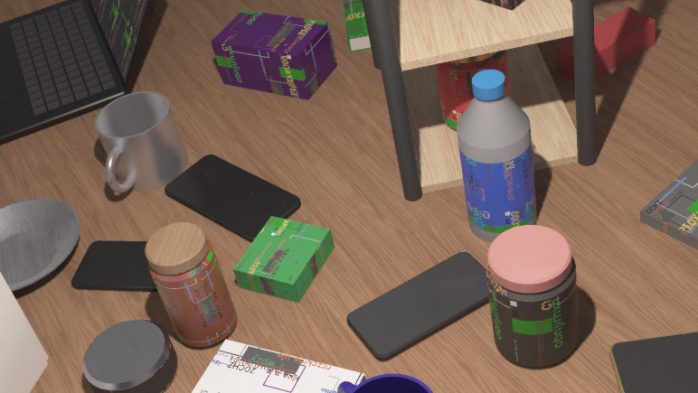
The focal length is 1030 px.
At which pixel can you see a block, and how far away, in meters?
(611,42), 1.198 meters

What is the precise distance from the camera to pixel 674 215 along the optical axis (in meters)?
1.006

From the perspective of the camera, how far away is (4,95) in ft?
4.556

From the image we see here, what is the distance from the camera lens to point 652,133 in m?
1.123

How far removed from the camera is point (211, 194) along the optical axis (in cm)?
116.2

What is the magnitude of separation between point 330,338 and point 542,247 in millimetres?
232

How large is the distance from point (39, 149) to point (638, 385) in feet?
2.613

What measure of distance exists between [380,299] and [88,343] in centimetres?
29.8

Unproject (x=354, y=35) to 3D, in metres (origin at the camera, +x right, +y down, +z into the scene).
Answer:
(0.008, -0.208, 1.331)

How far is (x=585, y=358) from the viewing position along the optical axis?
916 mm

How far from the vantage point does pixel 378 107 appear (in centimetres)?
124.4

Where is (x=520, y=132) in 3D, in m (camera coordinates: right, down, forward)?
(0.159, -0.060, 0.960)

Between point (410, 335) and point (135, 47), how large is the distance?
1.923ft

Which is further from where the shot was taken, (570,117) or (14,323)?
(570,117)

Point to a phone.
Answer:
(420, 306)

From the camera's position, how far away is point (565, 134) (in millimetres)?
1133

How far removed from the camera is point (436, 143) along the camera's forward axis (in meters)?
1.159

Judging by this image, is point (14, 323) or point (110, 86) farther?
point (110, 86)

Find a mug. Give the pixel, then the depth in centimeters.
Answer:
(143, 151), 116.3 centimeters

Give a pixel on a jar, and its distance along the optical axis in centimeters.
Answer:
[532,295], 85.5 centimeters
